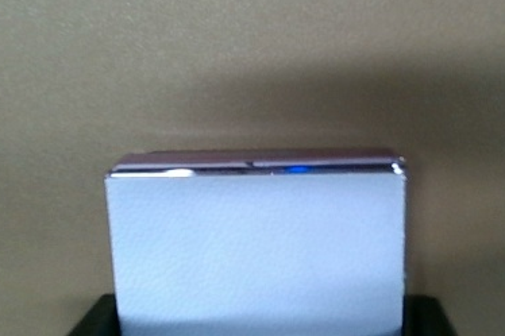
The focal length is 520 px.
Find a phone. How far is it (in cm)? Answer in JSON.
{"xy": [259, 270], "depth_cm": 12.7}
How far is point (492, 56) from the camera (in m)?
0.136
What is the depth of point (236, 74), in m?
0.141
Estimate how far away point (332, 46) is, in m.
0.138
